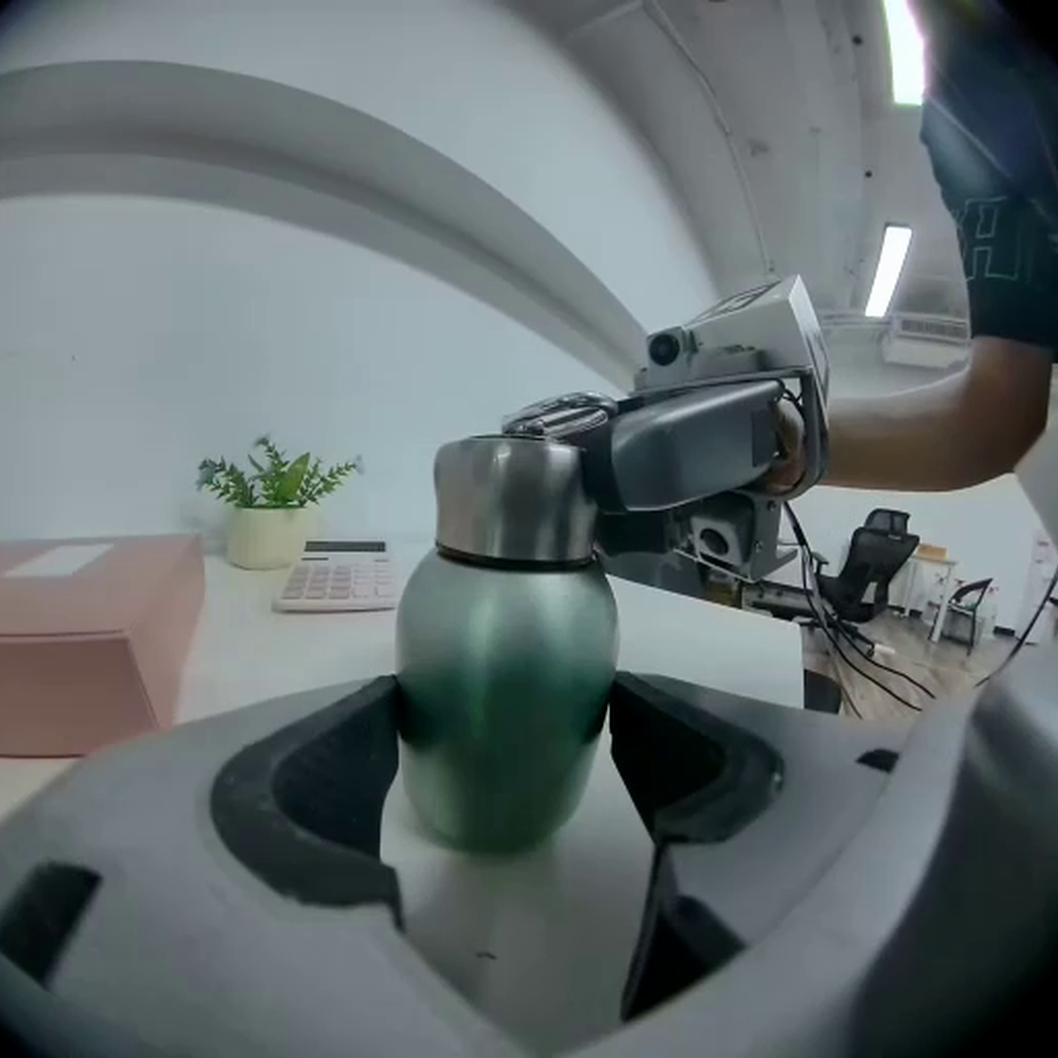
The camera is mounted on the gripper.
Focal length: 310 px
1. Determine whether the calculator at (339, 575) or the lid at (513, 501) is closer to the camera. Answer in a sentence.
The nearer to the camera, of the calculator at (339, 575) and the lid at (513, 501), is the lid.
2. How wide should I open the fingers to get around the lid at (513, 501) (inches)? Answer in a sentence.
A gripper closing on the lid at (513, 501) needs an opening of about 1.2 in.
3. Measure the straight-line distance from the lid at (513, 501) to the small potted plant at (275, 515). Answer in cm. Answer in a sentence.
From the lid at (513, 501) to the small potted plant at (275, 515) it is 41.4 cm.
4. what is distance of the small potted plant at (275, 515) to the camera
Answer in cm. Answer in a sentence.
The small potted plant at (275, 515) has a depth from the camera of 35.0 cm.
